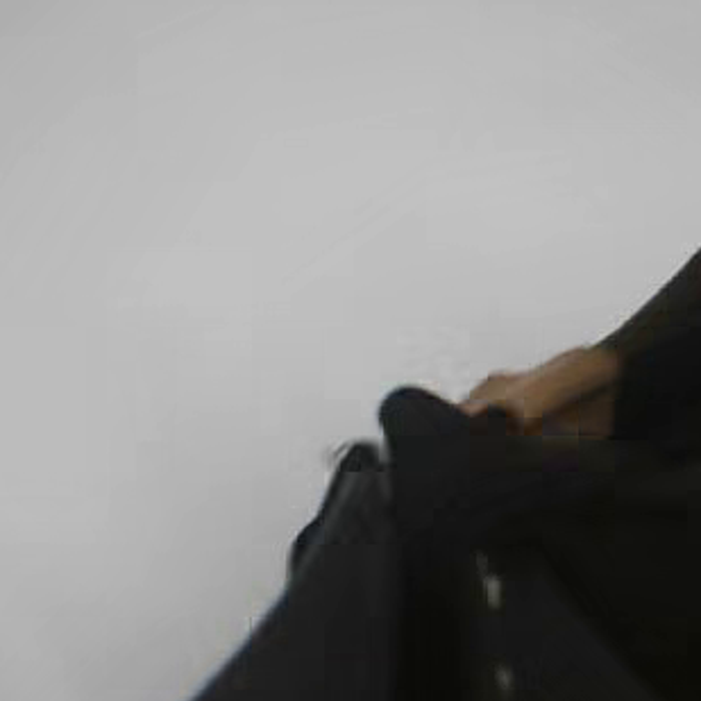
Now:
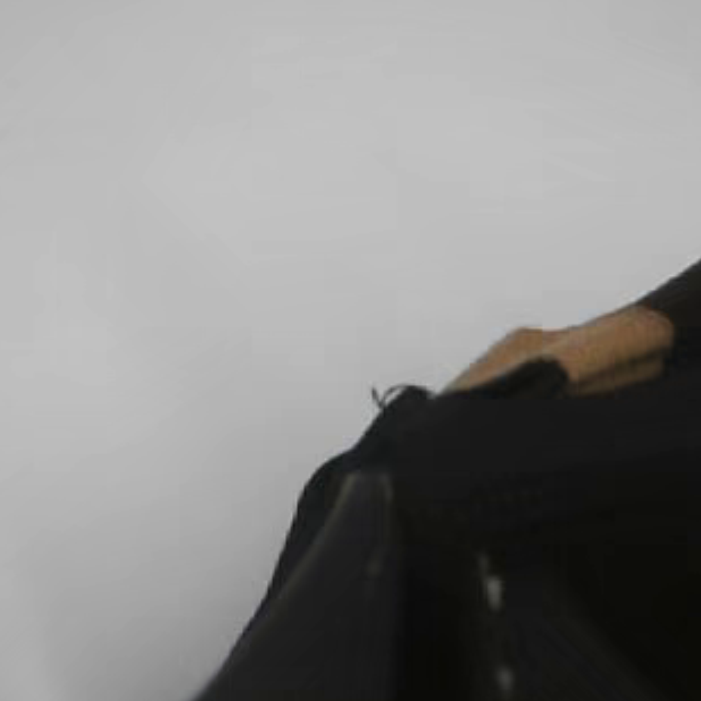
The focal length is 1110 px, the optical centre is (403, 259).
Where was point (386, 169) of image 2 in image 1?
[372, 224]
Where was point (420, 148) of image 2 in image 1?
[404, 199]
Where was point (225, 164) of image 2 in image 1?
[214, 239]
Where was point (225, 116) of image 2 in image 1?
[210, 193]
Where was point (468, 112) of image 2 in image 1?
[448, 158]
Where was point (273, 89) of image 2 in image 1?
[254, 160]
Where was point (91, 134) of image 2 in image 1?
[80, 227]
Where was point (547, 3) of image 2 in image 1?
[516, 41]
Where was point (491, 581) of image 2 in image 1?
on the gripper
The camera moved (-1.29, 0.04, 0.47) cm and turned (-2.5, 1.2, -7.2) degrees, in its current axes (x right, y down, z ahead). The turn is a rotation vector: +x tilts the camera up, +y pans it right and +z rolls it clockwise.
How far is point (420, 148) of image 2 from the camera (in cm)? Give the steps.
Same point in image 1: (404, 199)
Lens distortion: small
Without the rotation = (404, 199) rotated by (2.5, -1.2, 7.2) degrees = (391, 150)
Shift in x = 391 - 420 = -29 px
Pixels from centre = 391 - 403 = -12 px
Depth = (focal length · move right - pixels from centre · move ahead) / shift = (1110 · (-1.29) - (-12) · 0.47) / (-29) = (-1431.9 - (-5.64)) / (-29) = -1426.26 / (-29) = 49.2 cm
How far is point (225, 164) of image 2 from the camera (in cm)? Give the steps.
Same point in image 1: (214, 239)
Lens distortion: small
Without the rotation = (214, 239) rotated by (2.5, -1.2, 7.2) degrees = (197, 165)
Shift in x = 197 - 225 = -28 px
Pixels from centre = 197 - 403 = -206 px
Depth = (focal length · move right - pixels from centre · move ahead) / shift = (1110 · (-1.29) - (-206) · 0.47) / (-28) = (-1431.9 - (-96.82)) / (-28) = -1335.08 / (-28) = 47.7 cm
